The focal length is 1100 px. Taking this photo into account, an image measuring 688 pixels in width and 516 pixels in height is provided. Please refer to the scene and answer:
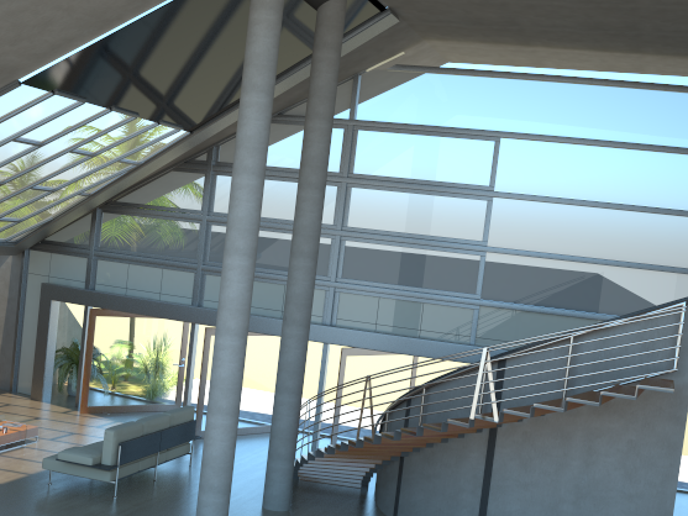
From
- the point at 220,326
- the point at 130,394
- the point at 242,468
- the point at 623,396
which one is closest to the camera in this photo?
the point at 623,396

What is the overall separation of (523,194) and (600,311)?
7.40 feet

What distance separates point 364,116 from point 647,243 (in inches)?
198

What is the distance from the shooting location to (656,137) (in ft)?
58.1

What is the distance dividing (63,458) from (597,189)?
30.5 feet

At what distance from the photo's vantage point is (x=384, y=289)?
60.4ft

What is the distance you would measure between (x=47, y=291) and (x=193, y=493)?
709 cm

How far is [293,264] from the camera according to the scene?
14.7 meters

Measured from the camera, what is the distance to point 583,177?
17.8 metres

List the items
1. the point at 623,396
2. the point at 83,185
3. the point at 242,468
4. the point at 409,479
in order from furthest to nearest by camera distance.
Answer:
the point at 83,185
the point at 242,468
the point at 409,479
the point at 623,396

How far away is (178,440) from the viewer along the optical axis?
53.1 ft

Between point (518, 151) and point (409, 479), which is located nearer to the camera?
point (409, 479)

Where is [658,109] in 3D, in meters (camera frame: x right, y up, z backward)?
(4.94, 2.33, -17.71)

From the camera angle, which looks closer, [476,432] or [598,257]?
[476,432]

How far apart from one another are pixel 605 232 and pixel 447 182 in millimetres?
2645

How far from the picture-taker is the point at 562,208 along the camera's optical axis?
58.7 feet

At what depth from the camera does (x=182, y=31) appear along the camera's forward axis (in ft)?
44.7

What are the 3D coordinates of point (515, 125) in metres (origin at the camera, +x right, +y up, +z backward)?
(2.76, 2.13, -18.02)

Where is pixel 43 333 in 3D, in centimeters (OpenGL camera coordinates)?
(-575, -145, -2068)

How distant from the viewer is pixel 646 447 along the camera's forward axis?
12431 mm

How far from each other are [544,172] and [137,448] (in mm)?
7869

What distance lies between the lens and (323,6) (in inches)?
575

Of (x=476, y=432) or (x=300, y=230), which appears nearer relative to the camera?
(x=476, y=432)
